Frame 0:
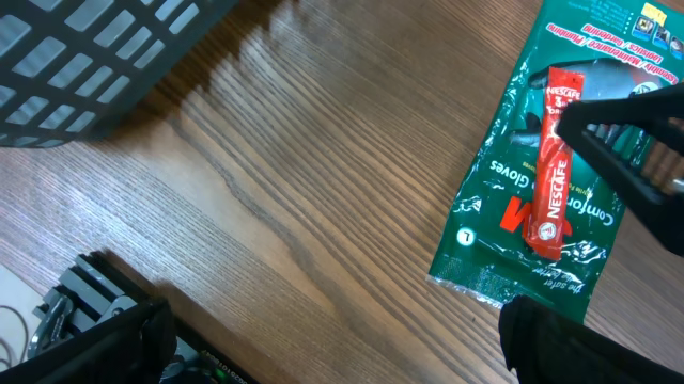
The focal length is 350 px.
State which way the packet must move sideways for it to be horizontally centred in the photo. Left
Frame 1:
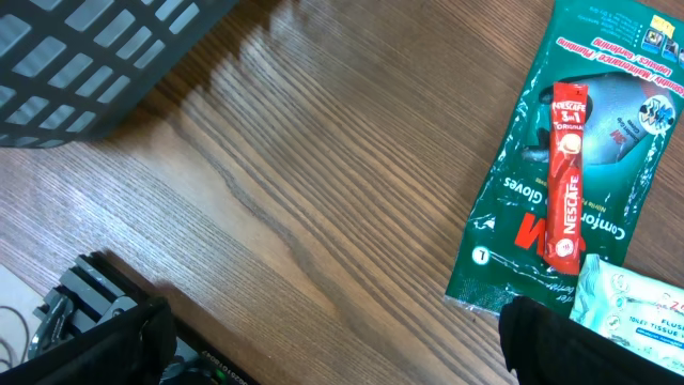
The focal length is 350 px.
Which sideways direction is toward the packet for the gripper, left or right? Right
